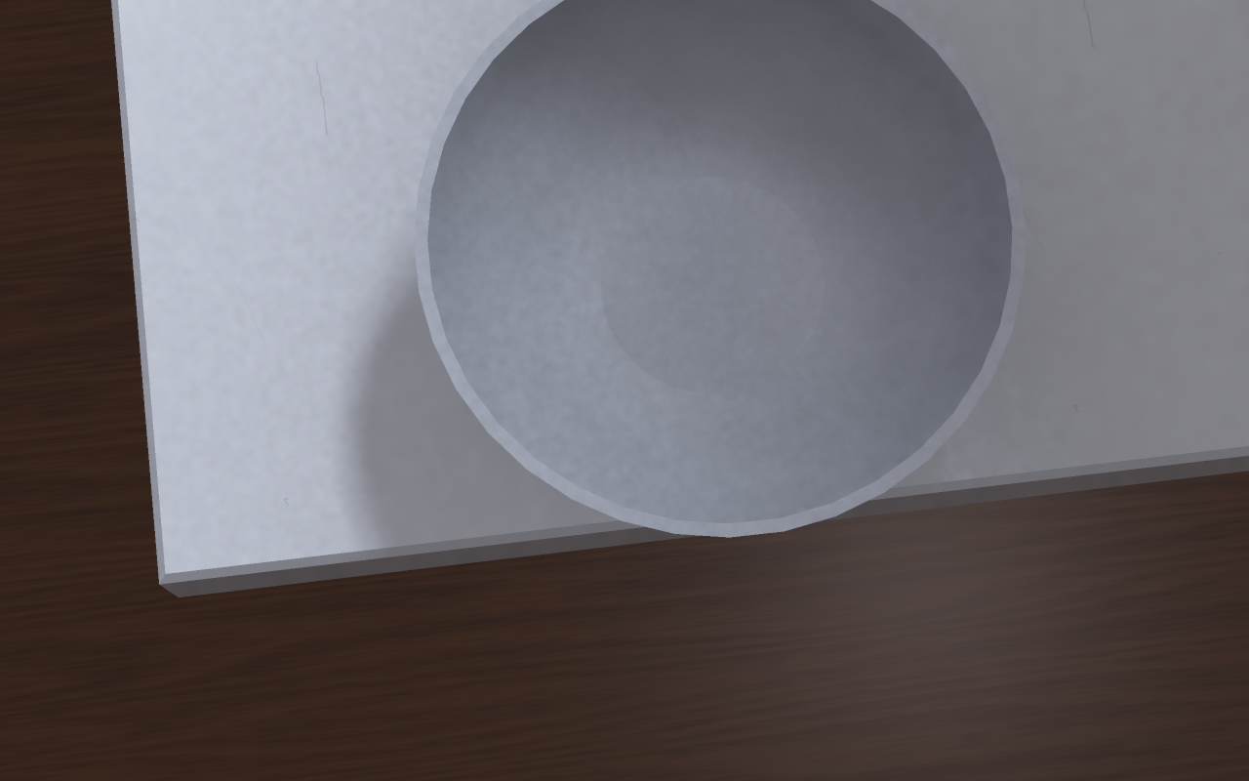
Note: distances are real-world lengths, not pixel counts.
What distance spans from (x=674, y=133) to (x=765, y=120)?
2.2 cm

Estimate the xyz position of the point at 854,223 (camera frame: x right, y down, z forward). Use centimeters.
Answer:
(5.5, -4.0, 59.2)

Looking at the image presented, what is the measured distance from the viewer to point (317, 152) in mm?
602

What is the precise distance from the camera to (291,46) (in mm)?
607

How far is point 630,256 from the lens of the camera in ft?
1.944

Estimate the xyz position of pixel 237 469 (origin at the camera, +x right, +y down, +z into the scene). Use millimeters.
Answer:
(-92, 19, 586)

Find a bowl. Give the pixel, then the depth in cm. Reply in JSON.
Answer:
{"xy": [719, 254], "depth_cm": 59.3}

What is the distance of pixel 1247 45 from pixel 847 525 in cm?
63.7

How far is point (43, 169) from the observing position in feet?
4.135

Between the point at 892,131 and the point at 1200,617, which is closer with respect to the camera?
the point at 892,131

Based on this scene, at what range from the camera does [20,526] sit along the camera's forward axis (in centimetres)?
122.4

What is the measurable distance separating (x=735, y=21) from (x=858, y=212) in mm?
54

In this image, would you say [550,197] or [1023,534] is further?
[1023,534]

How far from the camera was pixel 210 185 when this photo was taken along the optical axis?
1.969 feet

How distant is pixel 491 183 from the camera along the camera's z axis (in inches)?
22.59

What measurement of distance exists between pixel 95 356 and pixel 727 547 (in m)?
0.330

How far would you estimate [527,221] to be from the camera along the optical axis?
1.917 feet
